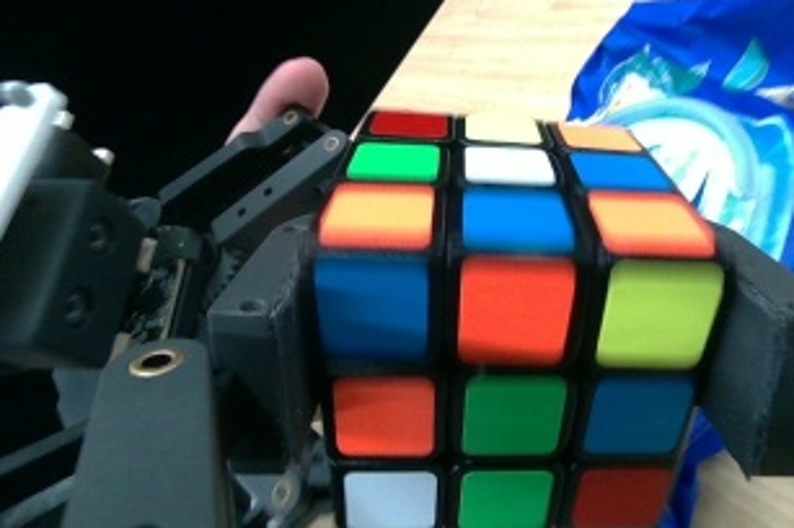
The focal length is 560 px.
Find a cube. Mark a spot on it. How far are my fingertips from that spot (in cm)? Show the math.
Where the fingertips would meet: pixel (495, 260), depth: about 11.2 cm
Cube: pixel (513, 335), depth: about 8.0 cm
Forward = object depth - fingertip depth = 8.0 - 11.2 = -3.2 cm
Right of the fingertips: about 0.0 cm
Down from the fingertips: about 0.8 cm
Straight-line distance = sqrt(forward^2 + right^2 + down^2) = sqrt((-3.2)^2 + 0.0^2 + 0.8^2) = 3.3 cm
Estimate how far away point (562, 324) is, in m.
0.080
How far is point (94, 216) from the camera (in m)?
0.129
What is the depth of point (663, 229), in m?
0.081
